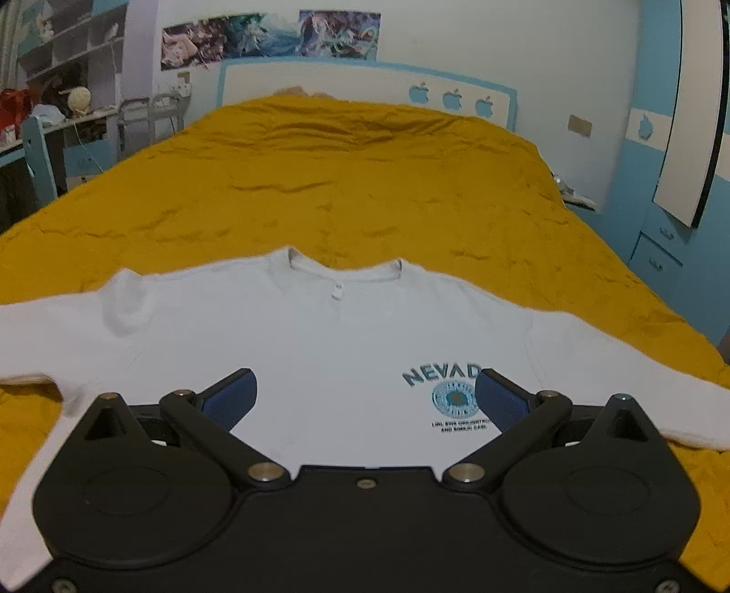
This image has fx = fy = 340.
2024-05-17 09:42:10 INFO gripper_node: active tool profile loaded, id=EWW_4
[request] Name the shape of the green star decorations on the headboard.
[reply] They're blue apples, not green stars.
[request] depth of pixel (600, 113)
(in centimetres)
[reply] 142.7
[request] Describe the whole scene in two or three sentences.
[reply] A white top with printed lettering on the chest is spread out on a bed with a mustard-yellow cover, and a black two-jawed gripper is in the foreground. Behind it are a white headboard with blue trim and a wall with colourful illustrated posters. Blue and white furniture stands on both sides of the room.
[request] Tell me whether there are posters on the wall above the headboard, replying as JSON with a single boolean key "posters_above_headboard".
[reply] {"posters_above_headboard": true}
[request] depth from camera for the mustard-yellow bed cover @ (366, 182)
(in centimetres)
[reply] 89.2
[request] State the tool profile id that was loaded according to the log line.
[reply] The loaded tool profile id is EWW_4.
[request] what is distance of the white long-sleeved shirt @ (320, 346) to the camera
(in centimetres)
[reply] 33.1
[request] Which is closest to the camera between pixel (391, 337) and pixel (373, 51)?
[reply] pixel (391, 337)
